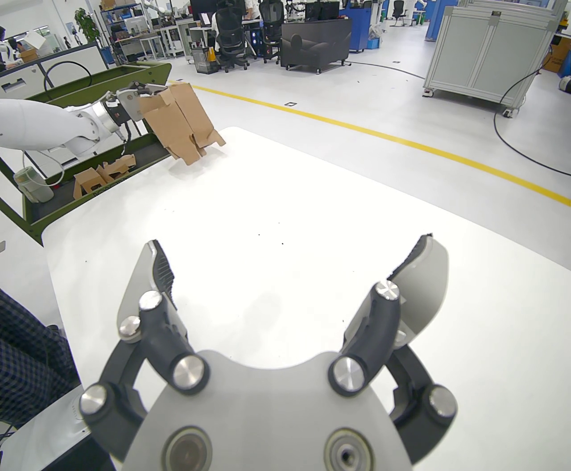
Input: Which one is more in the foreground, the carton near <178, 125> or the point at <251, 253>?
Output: The nearer to the camera, of the carton near <178, 125> and the point at <251, 253>, is the point at <251, 253>.
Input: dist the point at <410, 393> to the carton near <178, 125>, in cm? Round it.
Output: The distance from the point at <410, 393> to the carton near <178, 125> is 61 cm.
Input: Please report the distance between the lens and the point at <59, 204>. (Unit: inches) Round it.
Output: Measured from the camera, the point at <59, 204> is 29 in away.
